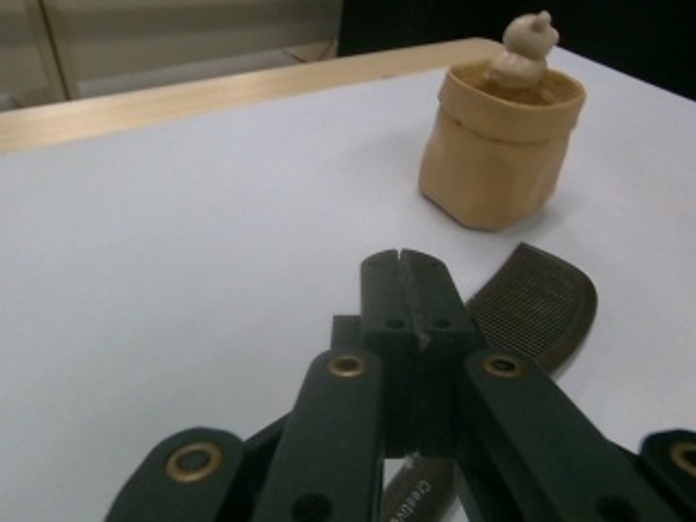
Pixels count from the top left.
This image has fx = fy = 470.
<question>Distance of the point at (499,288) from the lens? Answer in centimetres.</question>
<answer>The camera is 23.0 centimetres from the point at (499,288).</answer>
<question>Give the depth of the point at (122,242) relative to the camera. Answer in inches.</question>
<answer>Somewhere near 9.1 inches.</answer>
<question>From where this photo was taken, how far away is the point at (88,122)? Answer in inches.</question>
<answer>Depth: 13.7 inches.</answer>
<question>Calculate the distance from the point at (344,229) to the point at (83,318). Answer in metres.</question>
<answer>Straight line: 0.132 metres.</answer>
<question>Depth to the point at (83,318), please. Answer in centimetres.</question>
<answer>Estimated at 19.4 centimetres.</answer>
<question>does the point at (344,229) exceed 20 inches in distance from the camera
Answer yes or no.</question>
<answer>no</answer>
